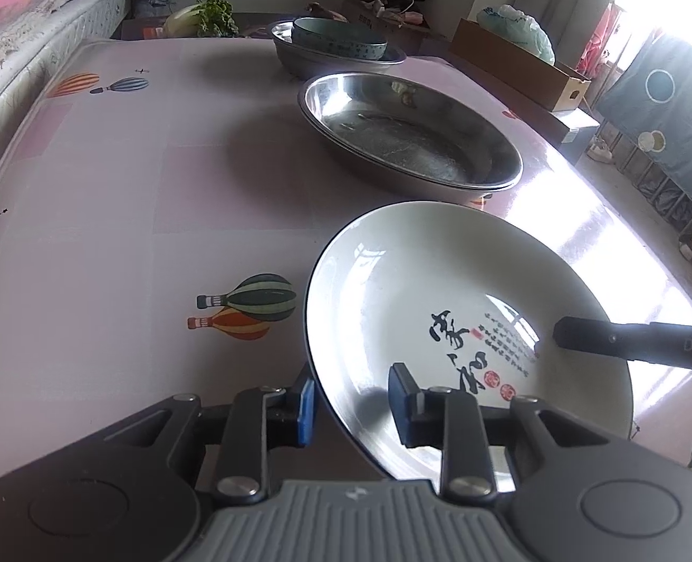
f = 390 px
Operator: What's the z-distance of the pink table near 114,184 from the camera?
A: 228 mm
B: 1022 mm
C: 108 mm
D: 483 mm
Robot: A
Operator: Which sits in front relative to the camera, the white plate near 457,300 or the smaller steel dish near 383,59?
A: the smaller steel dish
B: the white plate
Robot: B
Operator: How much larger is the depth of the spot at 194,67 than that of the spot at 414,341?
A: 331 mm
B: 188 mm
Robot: B
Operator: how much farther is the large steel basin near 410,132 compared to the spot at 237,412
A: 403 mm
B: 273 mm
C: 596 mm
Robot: B
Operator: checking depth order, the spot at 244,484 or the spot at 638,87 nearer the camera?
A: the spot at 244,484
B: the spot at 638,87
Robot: A
